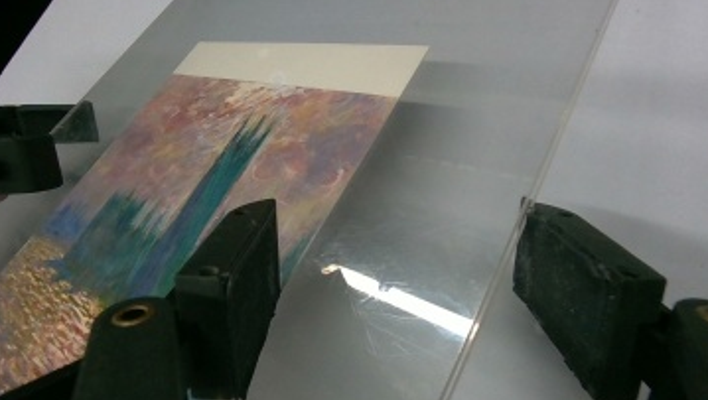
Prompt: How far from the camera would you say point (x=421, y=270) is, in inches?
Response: 5.3 inches

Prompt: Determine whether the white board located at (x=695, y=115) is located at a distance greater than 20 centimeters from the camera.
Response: no

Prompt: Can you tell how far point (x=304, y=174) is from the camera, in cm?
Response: 12.7 centimeters

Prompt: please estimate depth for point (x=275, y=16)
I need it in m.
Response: 0.233 meters

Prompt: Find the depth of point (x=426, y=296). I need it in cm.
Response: 13.0 centimeters

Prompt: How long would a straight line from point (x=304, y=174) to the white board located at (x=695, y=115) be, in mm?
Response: 108 millimeters

